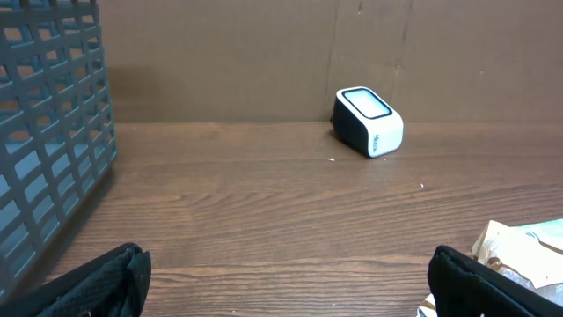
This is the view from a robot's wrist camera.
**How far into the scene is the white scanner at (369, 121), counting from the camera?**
475 millimeters.

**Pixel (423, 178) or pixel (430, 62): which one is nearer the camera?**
Pixel (423, 178).

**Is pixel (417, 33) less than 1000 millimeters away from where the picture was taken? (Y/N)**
Y.

